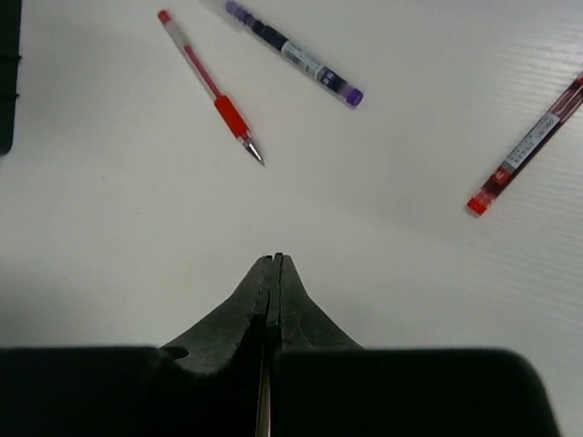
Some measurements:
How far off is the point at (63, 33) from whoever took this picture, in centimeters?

36.7 cm

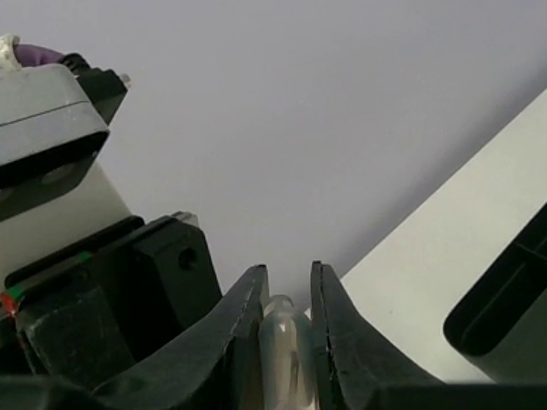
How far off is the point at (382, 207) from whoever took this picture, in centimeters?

68.5 cm

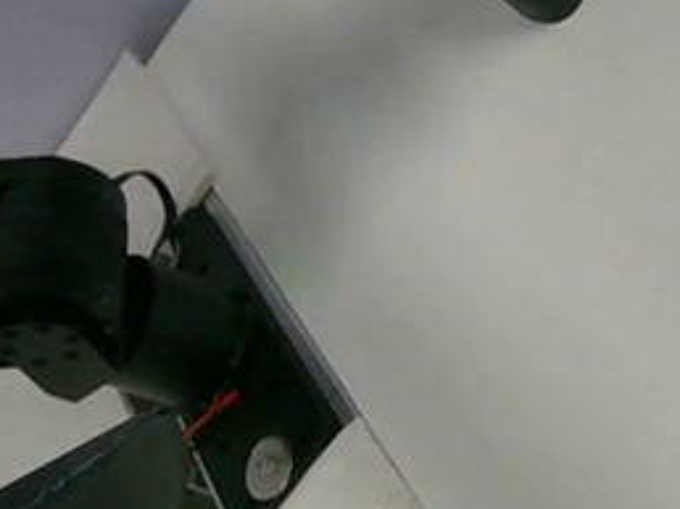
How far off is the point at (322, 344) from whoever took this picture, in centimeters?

48.7 cm

